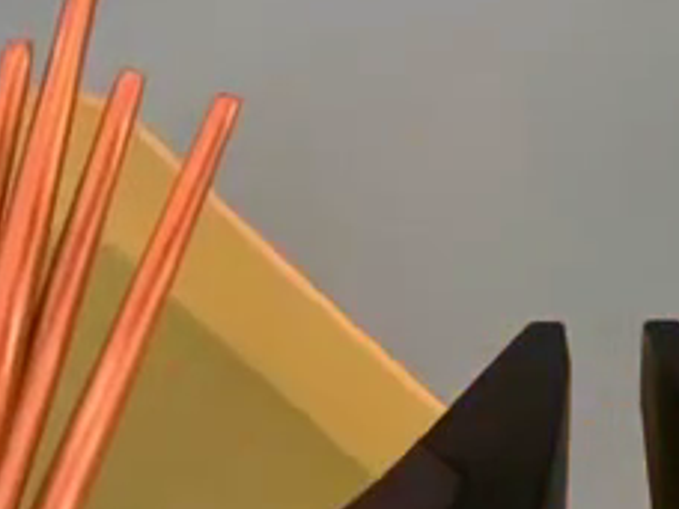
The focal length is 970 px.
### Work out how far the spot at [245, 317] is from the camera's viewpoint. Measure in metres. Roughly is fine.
About 0.22 m.

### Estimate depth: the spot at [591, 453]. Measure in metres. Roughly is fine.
About 0.25 m.

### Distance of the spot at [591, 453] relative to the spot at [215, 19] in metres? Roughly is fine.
About 0.15 m.

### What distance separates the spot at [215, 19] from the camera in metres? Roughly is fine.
About 0.25 m.

